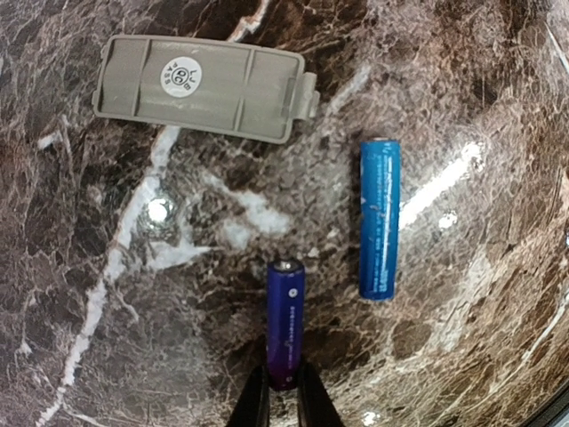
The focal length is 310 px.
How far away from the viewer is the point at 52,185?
0.079 m

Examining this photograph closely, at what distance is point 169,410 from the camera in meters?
0.100

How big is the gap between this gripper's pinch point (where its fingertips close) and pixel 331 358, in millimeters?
17

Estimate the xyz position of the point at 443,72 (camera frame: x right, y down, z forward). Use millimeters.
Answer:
(48, -41, 72)

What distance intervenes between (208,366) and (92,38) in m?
0.112

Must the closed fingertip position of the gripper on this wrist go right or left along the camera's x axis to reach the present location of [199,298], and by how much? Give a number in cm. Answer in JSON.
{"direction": "left", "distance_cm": 2.6}

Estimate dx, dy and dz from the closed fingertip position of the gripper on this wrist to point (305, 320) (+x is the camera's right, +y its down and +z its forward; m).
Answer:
(0.006, -0.022, -0.003)

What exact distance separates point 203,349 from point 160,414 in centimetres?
4.6

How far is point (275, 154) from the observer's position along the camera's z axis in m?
0.078

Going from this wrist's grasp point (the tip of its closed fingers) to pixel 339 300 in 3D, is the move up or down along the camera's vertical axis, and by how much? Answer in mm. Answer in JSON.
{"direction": "up", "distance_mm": 28}

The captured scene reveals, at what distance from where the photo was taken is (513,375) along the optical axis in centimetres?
10.0

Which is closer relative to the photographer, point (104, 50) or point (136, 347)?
point (104, 50)

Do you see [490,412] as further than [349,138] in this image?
Yes

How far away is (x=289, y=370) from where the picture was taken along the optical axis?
3.28 inches

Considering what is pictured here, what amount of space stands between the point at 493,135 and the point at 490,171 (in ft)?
0.037

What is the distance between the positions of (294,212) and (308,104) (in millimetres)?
29

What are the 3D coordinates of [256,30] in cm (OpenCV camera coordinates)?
(-0.5, -4.8, 7.0)

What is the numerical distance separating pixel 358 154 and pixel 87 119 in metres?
0.079

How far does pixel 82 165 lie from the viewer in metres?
0.078

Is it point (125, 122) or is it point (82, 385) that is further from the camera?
point (82, 385)

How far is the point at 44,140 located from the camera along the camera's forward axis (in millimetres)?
76

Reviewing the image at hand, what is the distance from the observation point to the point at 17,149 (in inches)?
3.00

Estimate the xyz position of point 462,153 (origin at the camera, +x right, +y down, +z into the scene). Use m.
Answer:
(0.055, -0.018, 0.078)

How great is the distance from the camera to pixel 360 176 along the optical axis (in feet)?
0.260

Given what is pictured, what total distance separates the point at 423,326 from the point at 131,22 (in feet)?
0.435
